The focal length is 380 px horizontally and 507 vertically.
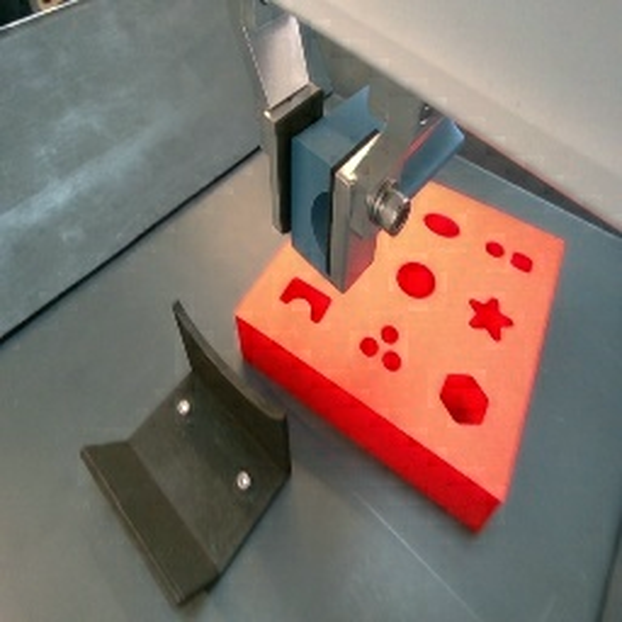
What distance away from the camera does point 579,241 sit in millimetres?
438

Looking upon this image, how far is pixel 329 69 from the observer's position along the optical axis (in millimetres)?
615

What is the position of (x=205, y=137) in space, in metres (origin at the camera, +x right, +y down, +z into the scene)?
(-0.130, -0.173, 0.500)

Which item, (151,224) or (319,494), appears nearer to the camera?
(319,494)

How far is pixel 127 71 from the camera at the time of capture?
45.7 centimetres

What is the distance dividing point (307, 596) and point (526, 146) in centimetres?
26.4

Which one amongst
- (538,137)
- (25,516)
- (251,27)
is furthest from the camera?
(25,516)

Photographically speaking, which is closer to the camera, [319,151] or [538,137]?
[538,137]

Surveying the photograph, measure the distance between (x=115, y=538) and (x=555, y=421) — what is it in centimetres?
36.7

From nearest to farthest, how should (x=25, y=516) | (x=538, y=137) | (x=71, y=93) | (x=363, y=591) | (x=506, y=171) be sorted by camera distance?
(x=538, y=137) < (x=363, y=591) < (x=25, y=516) < (x=71, y=93) < (x=506, y=171)

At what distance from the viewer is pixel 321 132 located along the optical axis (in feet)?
0.448

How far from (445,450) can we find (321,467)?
9.9cm

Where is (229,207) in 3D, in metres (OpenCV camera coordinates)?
(-0.094, -0.098, 0.479)

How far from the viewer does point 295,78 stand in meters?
0.134

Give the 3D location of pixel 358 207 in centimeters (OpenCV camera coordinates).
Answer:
(1.7, -2.5, 12.2)

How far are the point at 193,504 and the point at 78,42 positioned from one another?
41.1 centimetres

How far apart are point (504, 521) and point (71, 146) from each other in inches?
19.79

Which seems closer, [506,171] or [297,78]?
[297,78]

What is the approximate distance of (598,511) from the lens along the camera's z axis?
0.944ft

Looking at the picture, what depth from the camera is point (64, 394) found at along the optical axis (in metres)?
0.347

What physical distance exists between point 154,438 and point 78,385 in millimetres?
96

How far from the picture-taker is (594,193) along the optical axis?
6.1cm

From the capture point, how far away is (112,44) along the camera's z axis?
0.452 meters
